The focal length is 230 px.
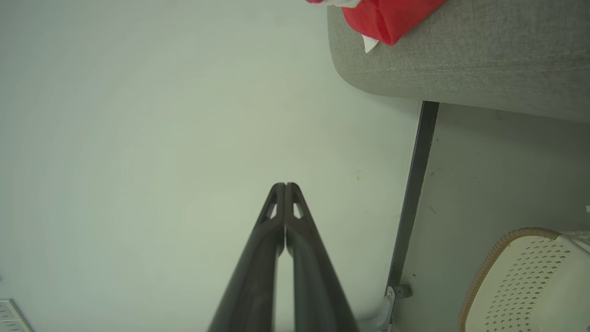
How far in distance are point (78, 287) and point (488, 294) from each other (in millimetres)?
1034

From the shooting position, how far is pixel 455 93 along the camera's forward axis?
0.200 m

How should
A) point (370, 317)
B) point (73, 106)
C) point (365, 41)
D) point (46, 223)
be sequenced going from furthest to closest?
point (370, 317) > point (46, 223) > point (73, 106) > point (365, 41)

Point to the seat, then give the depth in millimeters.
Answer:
(461,69), 162 millimeters

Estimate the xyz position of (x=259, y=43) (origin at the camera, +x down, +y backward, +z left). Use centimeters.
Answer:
(-29.3, -46.8, 7.5)

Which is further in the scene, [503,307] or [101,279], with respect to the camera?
[101,279]

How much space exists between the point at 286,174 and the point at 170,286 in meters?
0.525

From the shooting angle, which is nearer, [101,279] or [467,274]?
[467,274]

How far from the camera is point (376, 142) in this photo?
2.013 ft

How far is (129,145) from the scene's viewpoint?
512 mm

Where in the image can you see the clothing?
(387, 18)

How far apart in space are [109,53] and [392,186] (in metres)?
0.766

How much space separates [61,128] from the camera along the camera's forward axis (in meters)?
0.467

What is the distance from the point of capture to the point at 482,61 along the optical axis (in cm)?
14.1

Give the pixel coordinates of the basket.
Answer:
(520, 286)

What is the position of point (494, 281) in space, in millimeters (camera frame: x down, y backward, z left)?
(164, -352, -329)

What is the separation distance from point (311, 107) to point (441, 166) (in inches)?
15.84

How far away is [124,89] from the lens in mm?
463

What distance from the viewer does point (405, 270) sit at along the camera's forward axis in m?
0.824

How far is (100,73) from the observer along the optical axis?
1.449 ft
